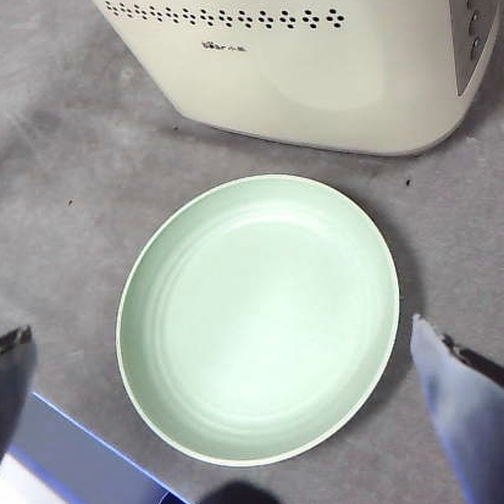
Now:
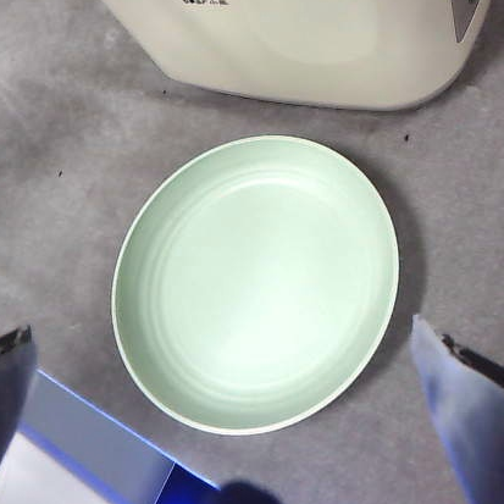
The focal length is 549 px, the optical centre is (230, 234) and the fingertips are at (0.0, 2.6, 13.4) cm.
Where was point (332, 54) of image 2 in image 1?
[341, 101]
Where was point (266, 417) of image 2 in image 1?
[265, 450]
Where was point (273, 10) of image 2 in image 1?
[288, 58]
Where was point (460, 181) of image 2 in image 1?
[459, 225]
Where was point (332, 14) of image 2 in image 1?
[343, 64]
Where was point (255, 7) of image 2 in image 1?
[271, 55]
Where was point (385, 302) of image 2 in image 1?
[385, 339]
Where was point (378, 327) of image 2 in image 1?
[378, 364]
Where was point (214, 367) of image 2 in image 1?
[213, 398]
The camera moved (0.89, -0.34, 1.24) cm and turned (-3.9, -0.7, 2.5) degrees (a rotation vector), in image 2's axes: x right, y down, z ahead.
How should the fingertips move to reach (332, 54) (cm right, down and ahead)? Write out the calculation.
Match in image 1: (341, 101)
Lens distortion: small
Corrected for the turn = (341, 101) rotated by (3.9, 0.7, -2.5) degrees = (343, 55)
Shift in x = 343 − 332 = 11 px
Pixels from centre = 343 − 230 = 113 px
Depth = (focal length × move right − pixels from centre × move ahead) / shift = (549 × 0.89 − 113 × 1.24) / 11 = (488.61 − 140.12) / 11 = 348.49 / 11 = 31.7 cm
Right of the camera = (x − centre x) × depth / focal length = (332 − 230) × 31.7 / 549 = 5.9 cm
Down from the camera = (y − centre y) × depth / focal length = (54 − 234) × 31.7 / 549 = -10.4 cm
Offset = (right, down, depth) − fingertips = (5.9, -10.4, 31.7) − (0.0, 2.6, 13.4) = (5.9, -13.0, 18.3) cm
Would closing now pinch that exact spot? no
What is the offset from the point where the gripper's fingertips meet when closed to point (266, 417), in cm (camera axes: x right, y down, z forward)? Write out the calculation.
Match in image 1: (265, 450)
Lens distortion: small
Corrected for the turn = (265, 450) rotated by (3.9, 0.7, -2.5) degrees = (279, 406)
Shift in x = 279 − 266 = 13 px
Pixels from centre = 279 − 230 = 49 px
Depth = (focal length × move right − pixels from centre × move ahead) / shift = (549 × 0.89 − 49 × 1.24) / 13 = (488.61 − 60.76) / 13 = 427.85 / 13 = 32.9 cm
Right of the camera = (x − centre x) × depth / focal length = (266 − 230) × 32.9 / 549 = 2.2 cm
Down from the camera = (y − centre y) × depth / focal length = (417 − 234) × 32.9 / 549 = 11.0 cm
Offset = (right, down, depth) − fingertips = (2.2, 11.0, 32.9) − (0.0, 2.6, 13.4) = (2.2, 8.4, 19.5) cm
Would closing now pinch that exact spot? no
